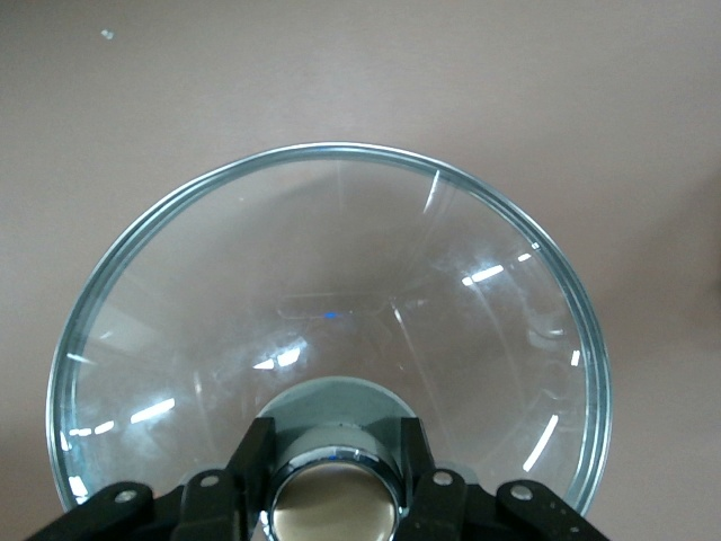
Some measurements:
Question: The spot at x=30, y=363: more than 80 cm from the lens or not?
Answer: no

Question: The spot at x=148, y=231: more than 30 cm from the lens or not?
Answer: no

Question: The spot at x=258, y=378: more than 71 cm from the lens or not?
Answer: no

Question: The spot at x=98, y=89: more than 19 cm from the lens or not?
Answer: yes

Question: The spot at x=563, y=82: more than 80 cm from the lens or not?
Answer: no

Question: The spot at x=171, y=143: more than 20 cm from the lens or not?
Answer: yes

